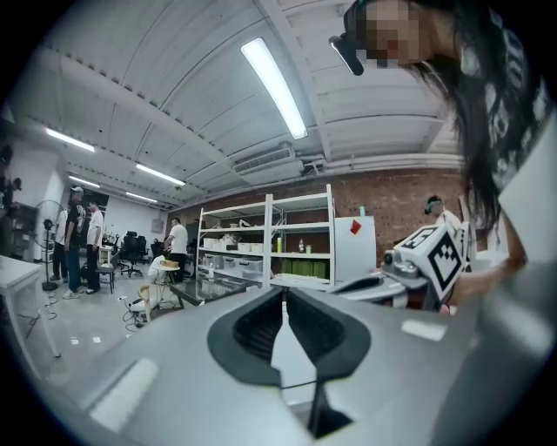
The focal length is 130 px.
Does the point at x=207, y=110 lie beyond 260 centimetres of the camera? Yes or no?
No
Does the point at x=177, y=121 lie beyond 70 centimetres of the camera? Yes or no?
Yes
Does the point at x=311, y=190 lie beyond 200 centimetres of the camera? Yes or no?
Yes
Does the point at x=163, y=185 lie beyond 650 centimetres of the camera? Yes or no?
No
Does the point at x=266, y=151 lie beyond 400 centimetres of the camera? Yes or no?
No
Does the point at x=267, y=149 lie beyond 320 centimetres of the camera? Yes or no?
No
